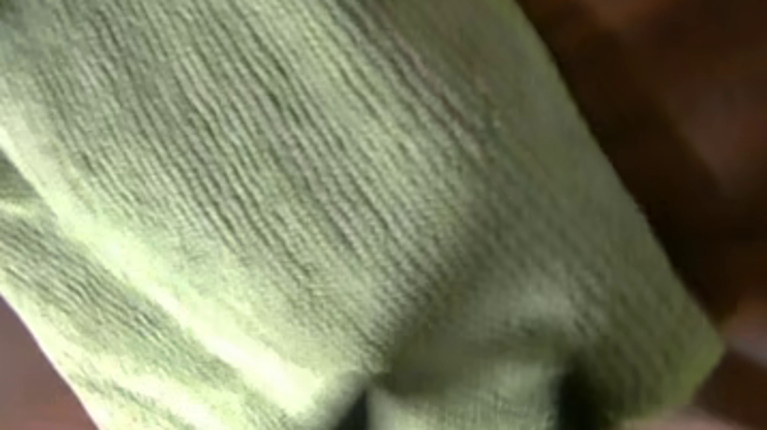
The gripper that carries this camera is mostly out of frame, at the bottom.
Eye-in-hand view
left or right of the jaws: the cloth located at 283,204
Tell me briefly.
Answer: Going by the photo, left.
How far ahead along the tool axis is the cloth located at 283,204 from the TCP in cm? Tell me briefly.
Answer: 2.0 centimetres along the approach axis.
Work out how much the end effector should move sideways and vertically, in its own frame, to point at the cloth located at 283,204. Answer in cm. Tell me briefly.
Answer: Shift 2.6 centimetres left and 2.4 centimetres up.
